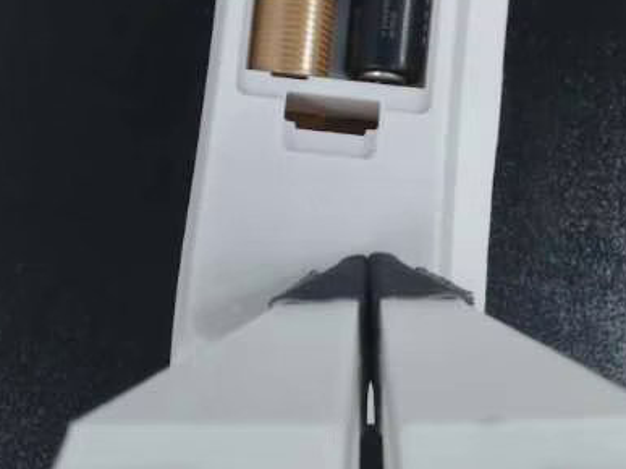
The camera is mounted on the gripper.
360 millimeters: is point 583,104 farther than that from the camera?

no

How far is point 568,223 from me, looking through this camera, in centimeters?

19.0 centimeters

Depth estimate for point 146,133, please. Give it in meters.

0.193 meters

